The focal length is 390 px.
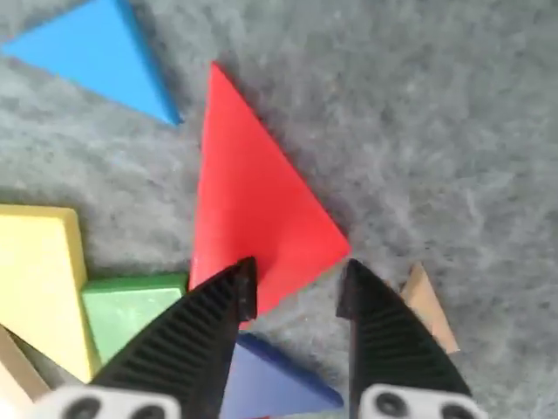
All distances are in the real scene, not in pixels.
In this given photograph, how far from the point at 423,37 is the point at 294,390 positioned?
125 millimetres

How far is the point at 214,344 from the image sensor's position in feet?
0.300

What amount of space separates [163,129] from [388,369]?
9.1 centimetres

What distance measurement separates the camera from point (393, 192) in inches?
4.89

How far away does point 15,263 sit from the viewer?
0.429 feet

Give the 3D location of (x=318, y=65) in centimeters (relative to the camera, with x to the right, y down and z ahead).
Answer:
(0.9, -4.1, 11.2)

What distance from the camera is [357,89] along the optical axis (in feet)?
0.373

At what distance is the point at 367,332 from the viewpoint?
95mm

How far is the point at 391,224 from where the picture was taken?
0.420 ft

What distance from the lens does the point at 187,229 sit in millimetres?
132

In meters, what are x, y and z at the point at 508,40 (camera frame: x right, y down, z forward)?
(0.061, -0.046, 0.108)

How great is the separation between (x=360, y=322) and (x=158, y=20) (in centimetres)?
9.8

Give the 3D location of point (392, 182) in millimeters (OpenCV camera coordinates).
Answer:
(33, -8, 123)

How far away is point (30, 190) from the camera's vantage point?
13.1 centimetres

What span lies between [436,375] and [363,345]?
0.016 meters

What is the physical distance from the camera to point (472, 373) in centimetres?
14.8

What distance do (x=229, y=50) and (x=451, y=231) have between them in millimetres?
89

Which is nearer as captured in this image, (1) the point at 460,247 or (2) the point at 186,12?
(2) the point at 186,12

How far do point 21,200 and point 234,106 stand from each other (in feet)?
0.266

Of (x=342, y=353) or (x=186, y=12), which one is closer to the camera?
(x=186, y=12)
